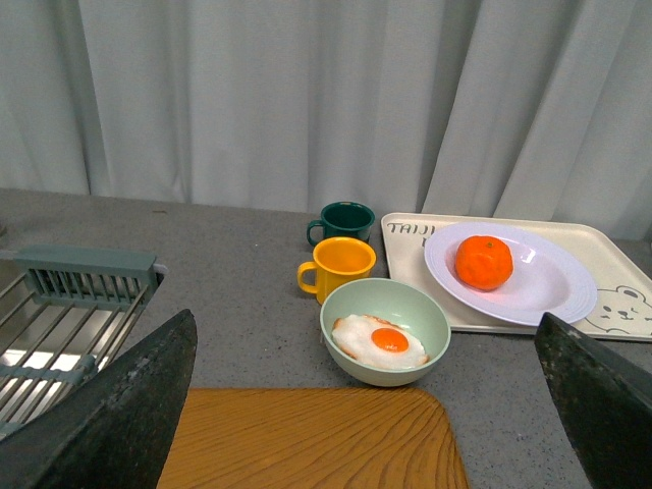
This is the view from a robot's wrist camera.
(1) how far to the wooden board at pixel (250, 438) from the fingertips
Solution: 0.297 meters
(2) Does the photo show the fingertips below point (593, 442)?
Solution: no
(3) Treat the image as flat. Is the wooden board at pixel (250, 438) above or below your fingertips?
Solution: below
